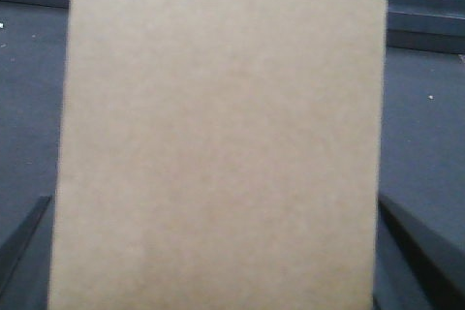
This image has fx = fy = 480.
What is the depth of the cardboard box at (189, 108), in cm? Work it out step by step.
Actual size ~ 5.6 cm
Edges: (64, 102), (379, 118)
Apparent size = sqrt((379 - 64)**2 + (118 - 102)**2) = 315 px
Depth = focal length * actual size / apparent size = 480 * 5.6 / 315 = 8.5 cm
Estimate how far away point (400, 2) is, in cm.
112.4
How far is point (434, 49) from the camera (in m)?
0.997
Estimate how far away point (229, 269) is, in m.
0.083
